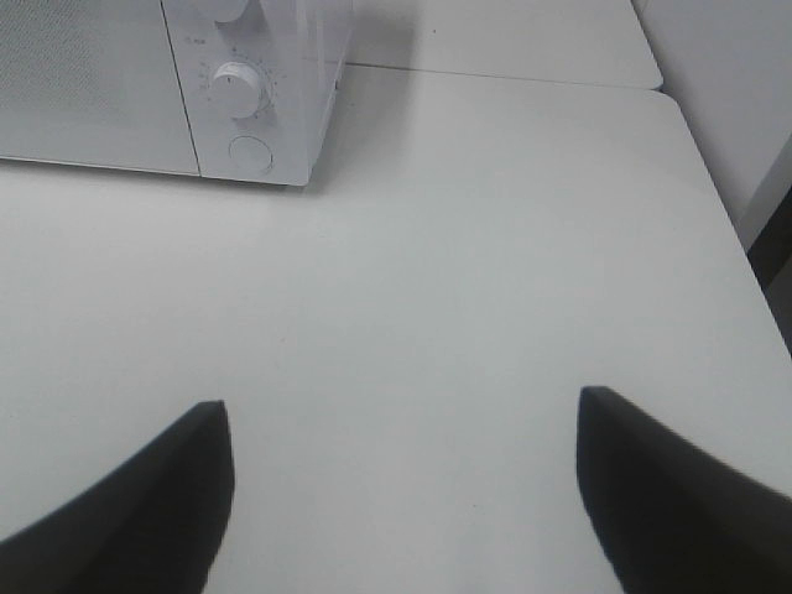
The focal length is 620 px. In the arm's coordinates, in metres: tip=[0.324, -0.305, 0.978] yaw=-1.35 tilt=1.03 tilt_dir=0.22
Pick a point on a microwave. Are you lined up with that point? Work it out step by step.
Microwave: at (160, 87)
Where the gripper would land if lowered vertically: below the image
Error right in the image ≈ -0.174 m
Error up in the image ≈ 0.362 m
Image right, in the arm's axes = (cos(yaw), sin(yaw)) = (cos(-1.35), sin(-1.35)) = (0.219, -0.976)
Image up, in the arm's axes = (-sin(yaw), cos(yaw)) = (0.976, 0.219)
Move = error right × image right + error up × image up = -0.174 × (0.219, -0.976) + 0.362 × (0.976, 0.219) = (0.315, 0.249) m
Goal = tip + move = (0.324, -0.305) + (0.315, 0.249) = (0.639, -0.056) m
Length of the move = √(0.315² + 0.249²) = 0.402 m
Lined up (within 0.02 m)? 0.402 ≥ 0.02, so no
